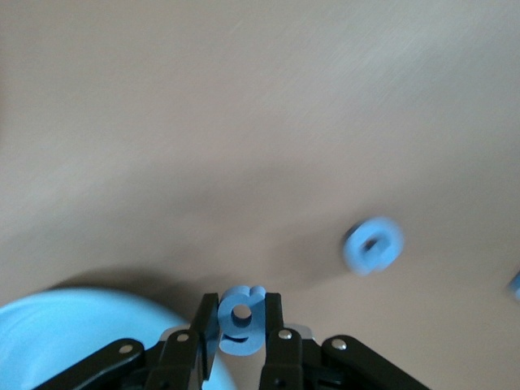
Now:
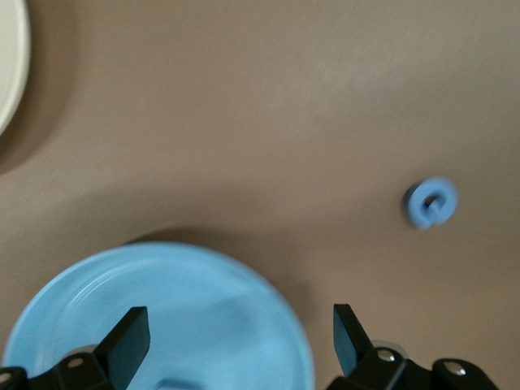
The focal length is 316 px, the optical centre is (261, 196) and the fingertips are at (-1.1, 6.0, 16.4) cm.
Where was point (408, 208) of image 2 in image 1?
[345, 250]
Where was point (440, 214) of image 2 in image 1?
[382, 258]
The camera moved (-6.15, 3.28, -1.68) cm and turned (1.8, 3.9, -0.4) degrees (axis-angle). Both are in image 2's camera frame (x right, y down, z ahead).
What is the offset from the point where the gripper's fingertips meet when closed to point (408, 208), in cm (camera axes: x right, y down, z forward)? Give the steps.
Match in image 1: (345, 250)
Lens distortion: small
With the camera's turn undone = (345, 250) rotated by (-1.8, -3.9, 0.4) degrees = (322, 260)
Disparity in x = 322 - 408 = -86 px
Pixels from centre = 322 - 261 = 61 px
Depth = (focal length · move right - pixels from centre · move ahead) / disparity = (316 · (-6.15) - 61 · (-1.68)) / (-86) = (-1943.4 - (-102.48)) / (-86) = -1840.92 / (-86) = 21.4 cm
Right of the camera = (x - centre x) · depth / focal length = (408 - 261) · 21.4 / 316 = 10.0 cm
Down from the camera = (y - centre y) · depth / focal length = (208 - 196) · 21.4 / 316 = 0.8 cm
From the fingertips = (right, down, depth) - fingertips = (10.0, 0.8, 21.4) - (-1.1, 6.0, 16.4) = (11.1, -5.2, 5.0) cm
If I closed now, would that point be between the fingertips? no
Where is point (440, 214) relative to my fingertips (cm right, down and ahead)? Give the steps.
Match in image 1: (382, 258)
Lens distortion: small
With the camera's turn undone = (382, 258) rotated by (-1.8, -3.9, 0.4) degrees = (358, 268)
Disparity in x = 358 - 440 = -82 px
Pixels from centre = 358 - 261 = 97 px
Depth = (focal length · move right - pixels from centre · move ahead) / disparity = (316 · (-6.15) - 97 · (-1.68)) / (-82) = (-1943.4 - (-162.96)) / (-82) = -1780.44 / (-82) = 21.7 cm
Right of the camera = (x - centre x) · depth / focal length = (440 - 261) · 21.7 / 316 = 12.3 cm
Down from the camera = (y - centre y) · depth / focal length = (214 - 196) · 21.7 / 316 = 1.2 cm
From the fingertips = (right, down, depth) - fingertips = (12.3, 1.2, 21.7) - (-1.1, 6.0, 16.4) = (13.4, -4.8, 5.3) cm
If I closed now, would that point be between the fingertips? no
